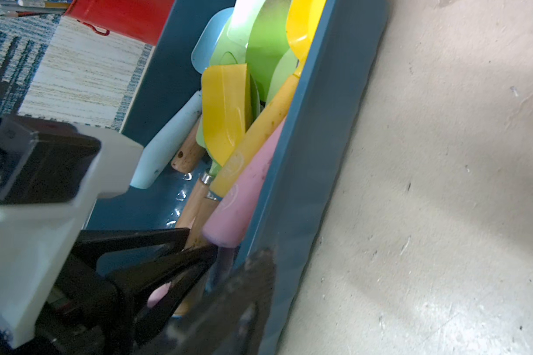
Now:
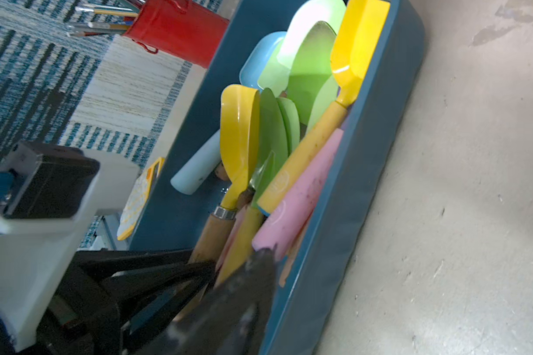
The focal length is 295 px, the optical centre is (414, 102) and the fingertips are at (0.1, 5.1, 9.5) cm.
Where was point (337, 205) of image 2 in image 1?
[288, 185]
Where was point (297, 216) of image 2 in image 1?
[250, 199]
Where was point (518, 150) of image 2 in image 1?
[486, 117]
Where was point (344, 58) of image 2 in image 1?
[300, 27]
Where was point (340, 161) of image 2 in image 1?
[287, 137]
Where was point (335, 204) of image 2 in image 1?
[285, 184]
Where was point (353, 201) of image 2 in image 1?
[312, 180]
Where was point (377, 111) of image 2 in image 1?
[331, 82]
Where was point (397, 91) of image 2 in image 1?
[357, 60]
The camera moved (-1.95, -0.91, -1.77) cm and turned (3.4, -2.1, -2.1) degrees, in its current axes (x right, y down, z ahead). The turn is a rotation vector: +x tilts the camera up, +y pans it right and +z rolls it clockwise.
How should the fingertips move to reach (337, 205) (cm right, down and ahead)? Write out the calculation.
Match in image 1: (288, 185)
Lens distortion: small
With the camera's turn undone = (288, 185) rotated by (-3.4, 2.1, 2.1) degrees = (295, 198)
Shift in x = 295 - 337 = -42 px
Pixels from centre = 295 - 414 = -119 px
Depth = (focal length · move right - pixels from centre · move ahead) / shift = (295 · (-1.95) - (-119) · (-1.77)) / (-42) = (-575.25 - 210.63) / (-42) = -785.88 / (-42) = 18.7 cm
Right of the camera ≈ -4.9 cm
Down from the camera ≈ 6.1 cm
Offset = (right, down, depth) - fingertips = (-4.9, 6.1, 18.7) - (0.1, 5.1, 9.5) = (-5.0, 1.0, 9.2) cm
Is that point where the fingertips would close? no
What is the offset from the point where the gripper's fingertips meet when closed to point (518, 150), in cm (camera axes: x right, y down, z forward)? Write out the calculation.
Match in image 1: (486, 117)
Lens distortion: small
With the camera's turn undone = (486, 117) rotated by (-3.4, 2.1, 2.1) degrees = (497, 138)
Shift in x = 497 - 518 = -21 px
Pixels from centre = 497 - 414 = 83 px
Depth = (focal length · move right - pixels from centre · move ahead) / shift = (295 · (-1.95) - 83 · (-1.77)) / (-21) = (-575.25 - (-146.91)) / (-21) = -428.34 / (-21) = 20.4 cm
Right of the camera ≈ 7.2 cm
Down from the camera ≈ 3.1 cm
Offset = (right, down, depth) - fingertips = (7.2, 3.1, 20.4) - (0.1, 5.1, 9.5) = (7.1, -2.0, 10.9) cm
Is that point where the fingertips would close? no
